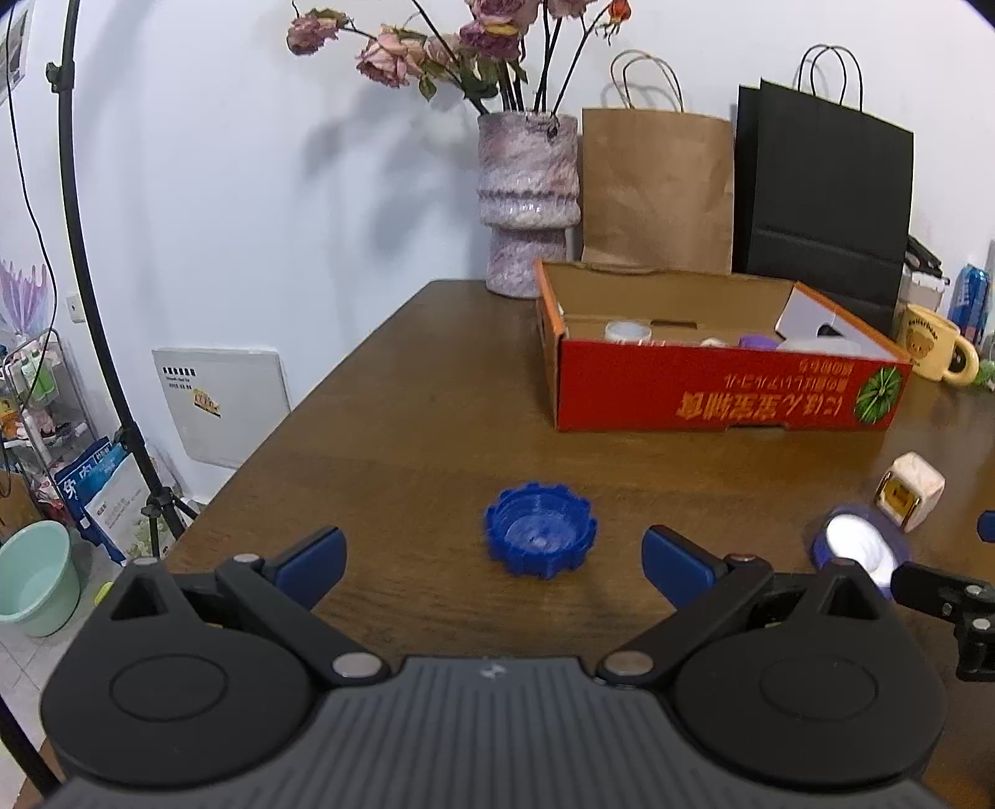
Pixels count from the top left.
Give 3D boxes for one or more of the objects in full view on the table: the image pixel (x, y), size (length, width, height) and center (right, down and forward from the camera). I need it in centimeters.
blue plastic gear: [533, 528]; [5.3, 4.9, 2.3]; [2.1, 6.5, 22.1] cm

